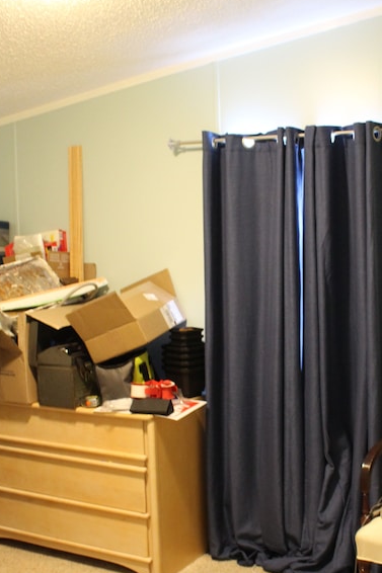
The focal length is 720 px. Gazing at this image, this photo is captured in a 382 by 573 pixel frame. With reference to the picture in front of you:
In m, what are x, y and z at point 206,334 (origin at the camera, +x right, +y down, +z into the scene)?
(0.07, 0.23, 3.38)

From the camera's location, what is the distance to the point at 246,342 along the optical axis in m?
3.32

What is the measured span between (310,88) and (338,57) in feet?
0.60

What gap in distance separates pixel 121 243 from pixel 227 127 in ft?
2.96

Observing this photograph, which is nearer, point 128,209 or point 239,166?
point 239,166

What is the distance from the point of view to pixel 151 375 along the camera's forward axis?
11.6 ft

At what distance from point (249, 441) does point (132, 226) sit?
1.35 m

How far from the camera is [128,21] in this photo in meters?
3.10

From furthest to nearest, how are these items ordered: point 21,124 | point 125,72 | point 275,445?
point 21,124 > point 125,72 > point 275,445

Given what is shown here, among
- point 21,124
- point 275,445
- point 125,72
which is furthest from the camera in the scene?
point 21,124

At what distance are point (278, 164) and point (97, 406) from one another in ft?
4.58

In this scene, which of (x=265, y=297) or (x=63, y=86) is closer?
(x=265, y=297)

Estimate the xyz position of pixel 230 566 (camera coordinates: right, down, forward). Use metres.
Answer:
(0.18, 1.31, 3.30)

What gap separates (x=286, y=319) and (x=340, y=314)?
9.4 inches

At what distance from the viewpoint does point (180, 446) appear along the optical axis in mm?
3342

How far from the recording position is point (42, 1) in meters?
2.85

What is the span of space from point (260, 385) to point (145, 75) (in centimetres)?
174

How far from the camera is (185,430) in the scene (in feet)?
11.1

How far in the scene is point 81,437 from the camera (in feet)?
11.2

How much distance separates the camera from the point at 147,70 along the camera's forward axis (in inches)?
150

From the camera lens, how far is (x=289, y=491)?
3.17 m

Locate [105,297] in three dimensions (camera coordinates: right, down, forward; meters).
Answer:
(-0.39, 0.05, 3.39)

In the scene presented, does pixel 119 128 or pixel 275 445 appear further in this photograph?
pixel 119 128
